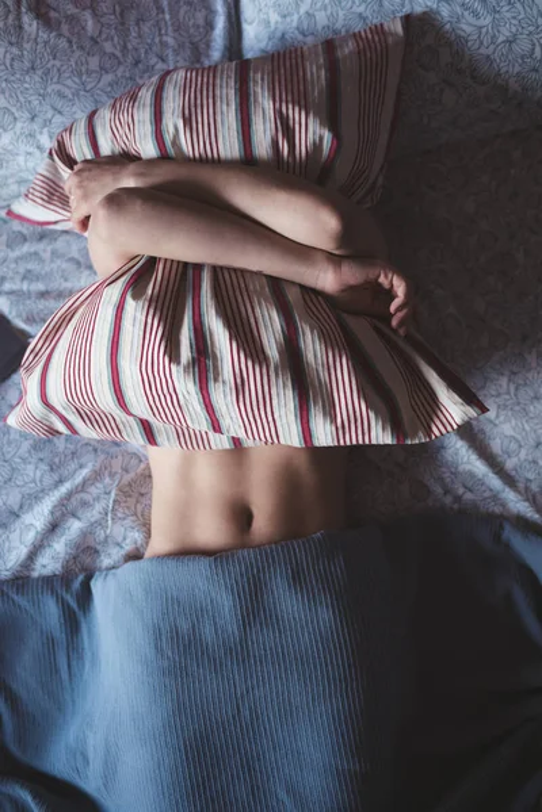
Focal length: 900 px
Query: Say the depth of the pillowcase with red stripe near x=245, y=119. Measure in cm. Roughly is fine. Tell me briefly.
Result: Close to 113 cm.
